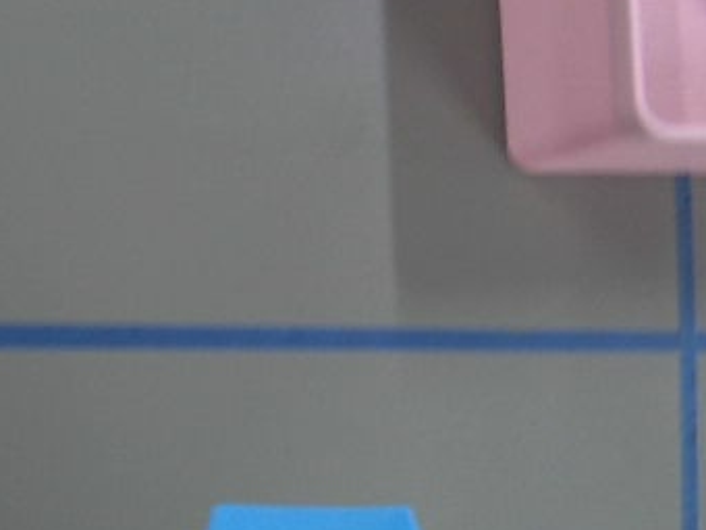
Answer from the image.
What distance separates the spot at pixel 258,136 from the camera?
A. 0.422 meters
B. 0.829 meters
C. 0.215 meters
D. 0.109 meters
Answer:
A. 0.422 meters
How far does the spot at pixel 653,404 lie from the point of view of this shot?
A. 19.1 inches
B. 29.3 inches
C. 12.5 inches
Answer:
A. 19.1 inches
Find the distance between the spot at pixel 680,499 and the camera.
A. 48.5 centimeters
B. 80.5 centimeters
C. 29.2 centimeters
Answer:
A. 48.5 centimeters
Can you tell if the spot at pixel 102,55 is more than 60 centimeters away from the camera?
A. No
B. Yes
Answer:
A. No
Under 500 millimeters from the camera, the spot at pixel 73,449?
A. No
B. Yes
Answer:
B. Yes
